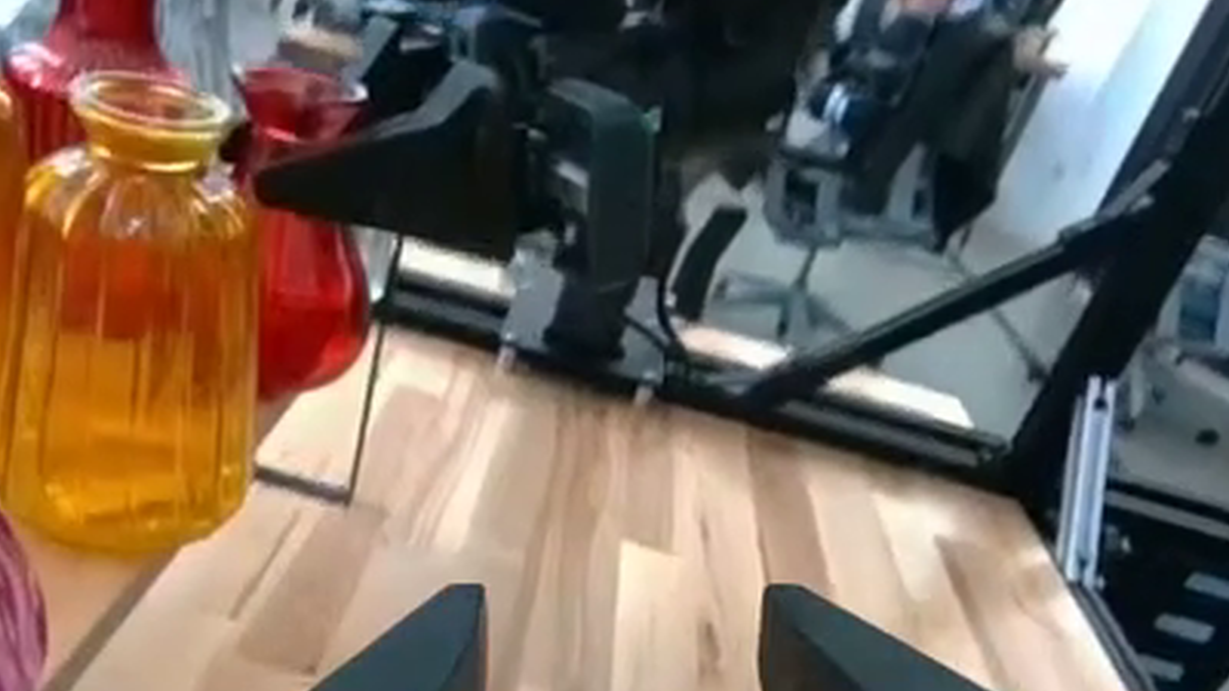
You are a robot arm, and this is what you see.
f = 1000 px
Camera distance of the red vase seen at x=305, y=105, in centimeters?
31.3cm
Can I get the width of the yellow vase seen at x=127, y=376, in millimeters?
53mm
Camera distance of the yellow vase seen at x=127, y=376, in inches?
9.2in
